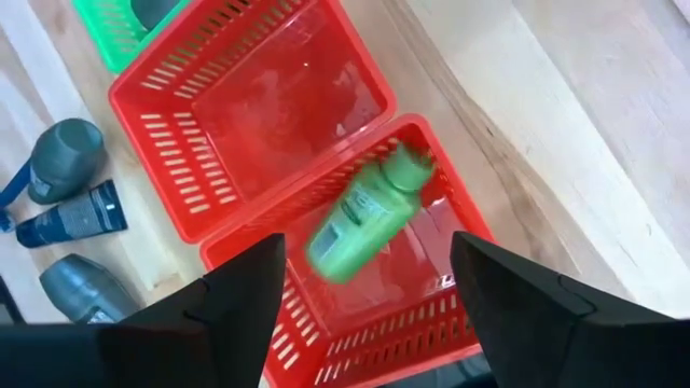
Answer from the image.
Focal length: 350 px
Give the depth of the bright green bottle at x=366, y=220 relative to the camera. 19.0 cm.
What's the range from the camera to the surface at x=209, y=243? 20.7 cm.
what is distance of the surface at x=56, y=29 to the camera 30.7 cm.
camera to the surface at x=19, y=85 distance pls 33.2 cm.
